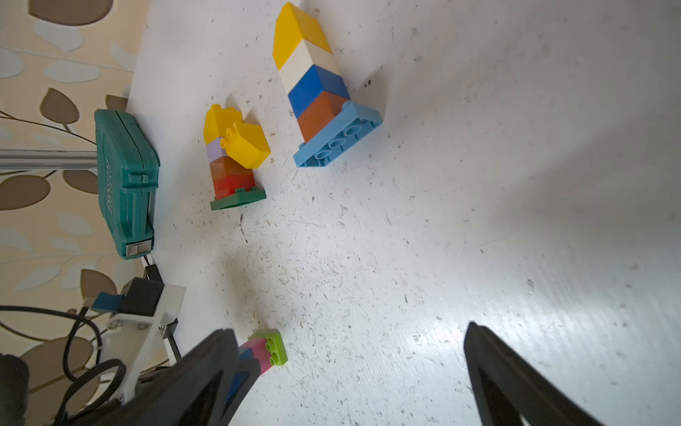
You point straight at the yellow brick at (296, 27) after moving 3.6 centimetres to the left and 11.9 centimetres up.
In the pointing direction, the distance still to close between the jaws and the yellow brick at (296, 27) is 13.6 centimetres.
